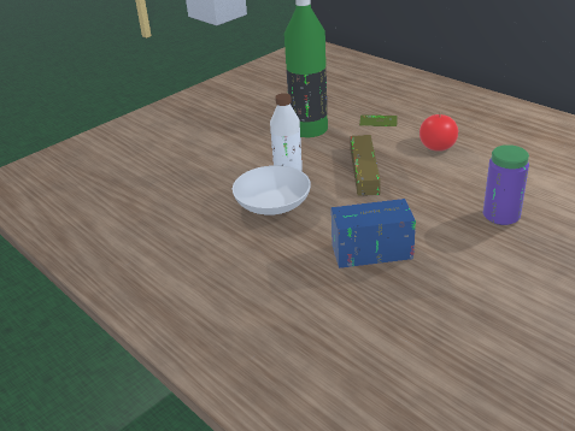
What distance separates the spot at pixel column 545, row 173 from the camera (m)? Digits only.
1.35
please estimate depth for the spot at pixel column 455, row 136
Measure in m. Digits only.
1.41
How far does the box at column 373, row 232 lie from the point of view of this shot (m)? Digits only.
1.11
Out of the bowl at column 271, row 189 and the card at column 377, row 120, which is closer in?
bowl
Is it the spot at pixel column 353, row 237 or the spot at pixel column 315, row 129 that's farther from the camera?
spot at pixel column 315, row 129
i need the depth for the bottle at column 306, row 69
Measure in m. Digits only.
1.43
